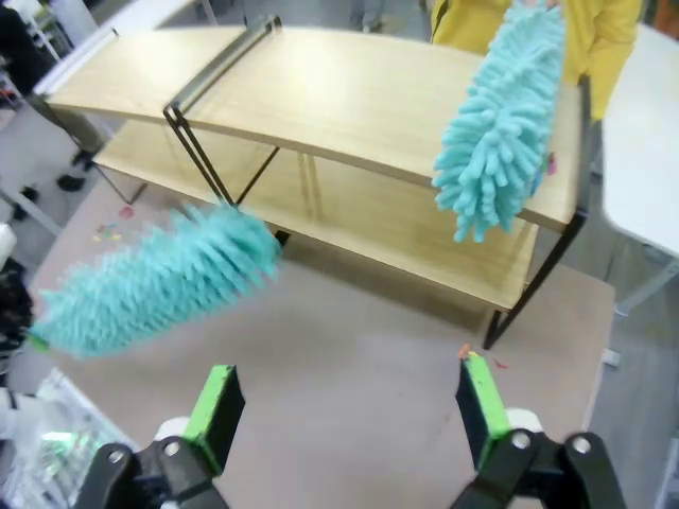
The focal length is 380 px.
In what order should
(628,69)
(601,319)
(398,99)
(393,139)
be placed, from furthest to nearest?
(628,69), (601,319), (398,99), (393,139)

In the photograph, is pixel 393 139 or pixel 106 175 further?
pixel 106 175

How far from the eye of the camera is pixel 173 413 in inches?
22.42

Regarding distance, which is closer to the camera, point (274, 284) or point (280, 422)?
point (280, 422)

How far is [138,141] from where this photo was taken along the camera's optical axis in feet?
2.173

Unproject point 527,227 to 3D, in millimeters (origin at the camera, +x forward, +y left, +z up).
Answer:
(455, -244, 44)

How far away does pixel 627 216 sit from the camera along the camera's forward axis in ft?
2.024

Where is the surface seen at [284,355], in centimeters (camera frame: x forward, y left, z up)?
(59.4, 8.8, -15.0)

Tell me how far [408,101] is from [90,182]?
2435mm

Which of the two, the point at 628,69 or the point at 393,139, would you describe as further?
the point at 628,69

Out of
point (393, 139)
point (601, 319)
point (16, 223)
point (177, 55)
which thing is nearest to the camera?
point (393, 139)

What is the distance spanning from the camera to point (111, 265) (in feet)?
1.124

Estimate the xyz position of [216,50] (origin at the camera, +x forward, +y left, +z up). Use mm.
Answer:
(447, 167, 288)

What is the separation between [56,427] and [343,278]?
2.483ft

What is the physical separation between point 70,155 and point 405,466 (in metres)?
2.978

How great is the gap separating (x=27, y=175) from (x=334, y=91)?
10.802ft

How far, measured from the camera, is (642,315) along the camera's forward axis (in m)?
1.246

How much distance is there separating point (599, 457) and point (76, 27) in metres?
2.812

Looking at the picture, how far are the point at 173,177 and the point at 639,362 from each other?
1.685 metres

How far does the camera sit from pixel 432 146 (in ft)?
1.018

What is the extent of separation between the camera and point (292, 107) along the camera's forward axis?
0.359m

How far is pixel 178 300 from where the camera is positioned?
344 millimetres

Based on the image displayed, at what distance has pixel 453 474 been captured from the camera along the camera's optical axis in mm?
471
